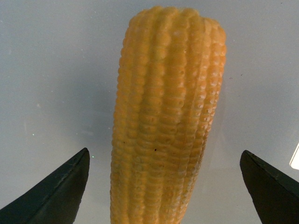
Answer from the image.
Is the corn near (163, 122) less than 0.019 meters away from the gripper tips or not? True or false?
False.
